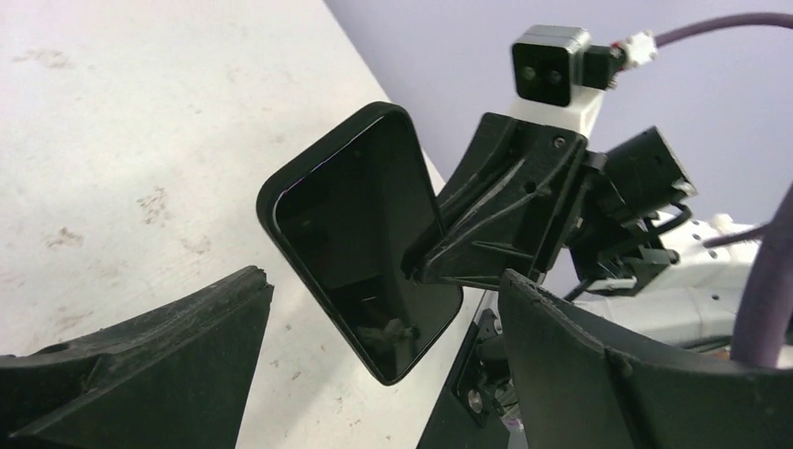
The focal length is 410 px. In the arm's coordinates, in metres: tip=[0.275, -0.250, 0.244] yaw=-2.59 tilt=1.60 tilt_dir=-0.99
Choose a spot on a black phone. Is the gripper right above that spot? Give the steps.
Black phone: at (345, 205)
Going straight down, the gripper lands at: (324, 307)
Gap right in the image ≈ -0.018 m, after correcting for the viewing angle (in raw pixels, the point is right of the landing spot)
Gap up in the image ≈ 0.025 m
Image right, in the arm's axes = (cos(yaw), sin(yaw)) = (cos(-2.59), sin(-2.59)) = (-0.852, -0.524)
Image up, in the arm's axes = (-sin(yaw), cos(yaw)) = (0.524, -0.852)
Move = gap right × image right + gap up × image up = -0.018 × (-0.852, -0.524) + 0.025 × (0.524, -0.852) = (0.028, -0.012) m
New position = tip + move = (0.275, -0.250) + (0.028, -0.012) = (0.303, -0.262) m
Distance to move = √(0.028² + (-0.012)²) = 0.030 m
Lined up (within 0.02 m)? 0.030 ≥ 0.02, so no
